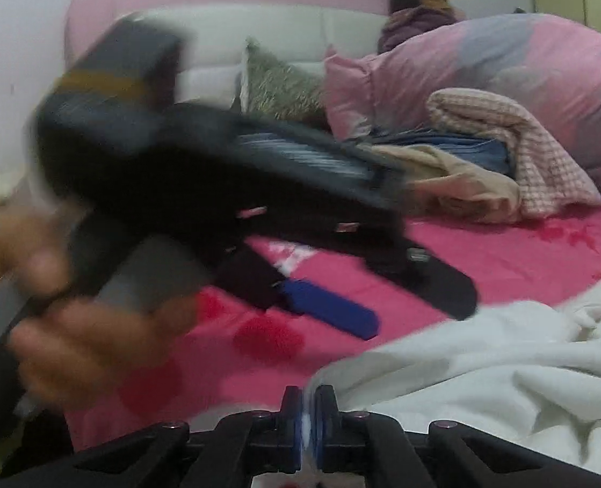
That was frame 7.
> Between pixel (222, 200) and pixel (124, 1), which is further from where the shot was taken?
That's pixel (124, 1).
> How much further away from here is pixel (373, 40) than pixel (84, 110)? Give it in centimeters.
Pixel (373, 40) is 109 cm farther back.
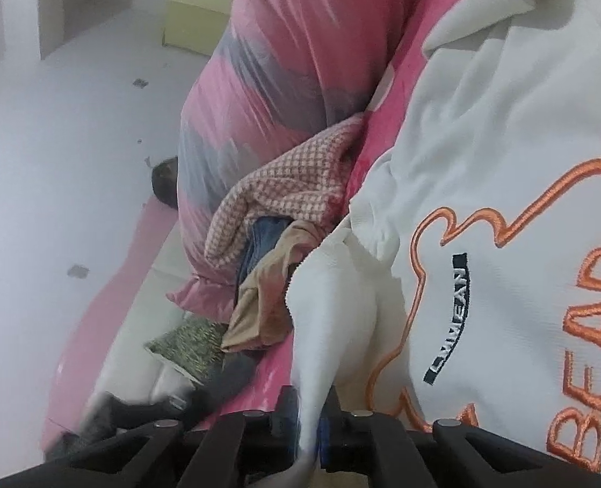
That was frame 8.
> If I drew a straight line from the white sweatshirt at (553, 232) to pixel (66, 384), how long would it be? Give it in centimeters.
It's about 138 cm.
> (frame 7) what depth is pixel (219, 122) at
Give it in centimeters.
Roughly 12 cm.
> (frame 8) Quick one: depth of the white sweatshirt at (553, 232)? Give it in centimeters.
Around 11 cm.
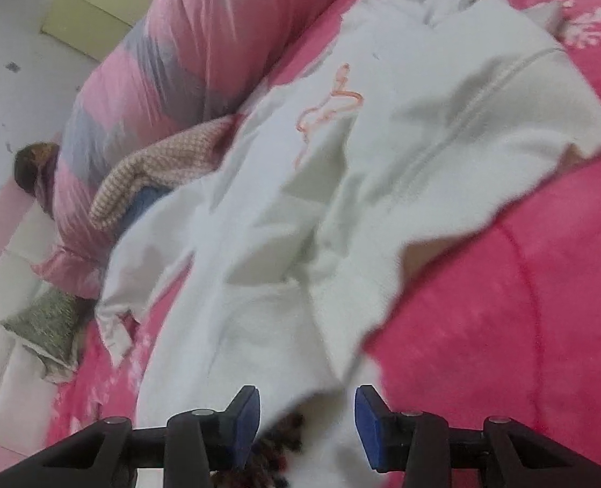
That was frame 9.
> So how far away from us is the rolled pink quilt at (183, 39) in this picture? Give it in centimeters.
The depth is 69 cm.
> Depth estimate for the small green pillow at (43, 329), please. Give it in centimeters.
Estimated at 93 cm.
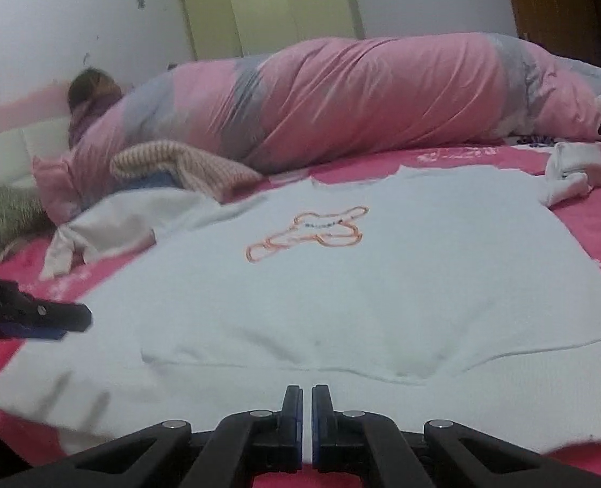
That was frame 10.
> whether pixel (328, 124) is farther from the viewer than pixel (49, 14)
No.
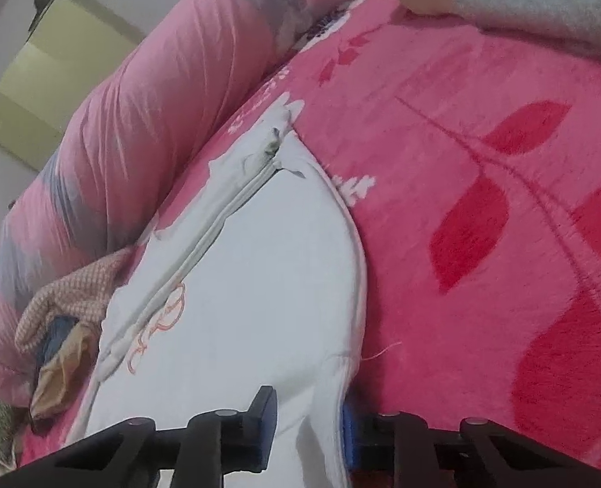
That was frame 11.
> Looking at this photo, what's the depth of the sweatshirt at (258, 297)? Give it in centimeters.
Somewhere near 26 cm.
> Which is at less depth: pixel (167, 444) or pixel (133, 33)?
Pixel (167, 444) is nearer the lens.
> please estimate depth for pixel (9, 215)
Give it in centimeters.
Looks like 81 cm.
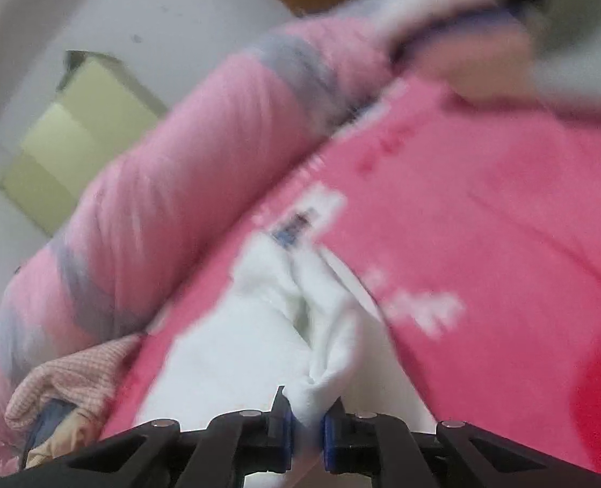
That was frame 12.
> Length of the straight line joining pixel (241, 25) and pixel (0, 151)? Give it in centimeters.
Estimated: 183 cm.
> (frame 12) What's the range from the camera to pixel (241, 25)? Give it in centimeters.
Its depth is about 238 cm.
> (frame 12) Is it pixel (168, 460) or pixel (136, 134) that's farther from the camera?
Pixel (136, 134) is deeper.
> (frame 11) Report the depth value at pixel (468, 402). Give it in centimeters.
It's 12 cm away.
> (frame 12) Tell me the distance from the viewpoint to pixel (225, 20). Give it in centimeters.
Pixel (225, 20) sits about 236 cm away.
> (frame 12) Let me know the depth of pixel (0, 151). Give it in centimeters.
The depth is 216 cm.
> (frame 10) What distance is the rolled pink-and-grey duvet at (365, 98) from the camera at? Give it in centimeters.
Maybe 82 cm.
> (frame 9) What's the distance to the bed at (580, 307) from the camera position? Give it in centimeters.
Roughly 12 cm from the viewpoint.
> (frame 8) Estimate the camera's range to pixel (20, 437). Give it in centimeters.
96 cm or so.
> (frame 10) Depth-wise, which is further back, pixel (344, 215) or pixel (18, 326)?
That would be pixel (344, 215).
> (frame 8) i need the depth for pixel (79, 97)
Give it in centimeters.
Maybe 183 cm.
